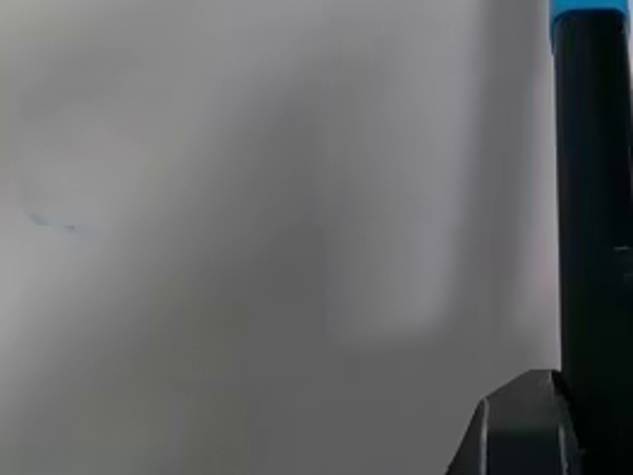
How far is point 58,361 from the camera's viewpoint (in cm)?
13.4

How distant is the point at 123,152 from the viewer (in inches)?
5.84

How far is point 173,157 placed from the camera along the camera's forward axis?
14.9 centimetres

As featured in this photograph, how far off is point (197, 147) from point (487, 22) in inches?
2.19

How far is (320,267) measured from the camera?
0.467 feet

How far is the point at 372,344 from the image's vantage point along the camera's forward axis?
0.14 m

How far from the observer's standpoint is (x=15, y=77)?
6.00 inches

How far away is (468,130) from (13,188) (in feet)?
0.23

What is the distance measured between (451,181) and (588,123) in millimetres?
52

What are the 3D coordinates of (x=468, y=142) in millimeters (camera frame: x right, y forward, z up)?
(25, 155, 15)

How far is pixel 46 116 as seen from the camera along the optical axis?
150 mm

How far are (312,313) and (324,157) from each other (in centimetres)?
2.6

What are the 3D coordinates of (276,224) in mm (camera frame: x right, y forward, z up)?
(-5, 145, 2)

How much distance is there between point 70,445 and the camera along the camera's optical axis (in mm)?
129

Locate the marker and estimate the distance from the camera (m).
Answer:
(605, 219), 0.093 m
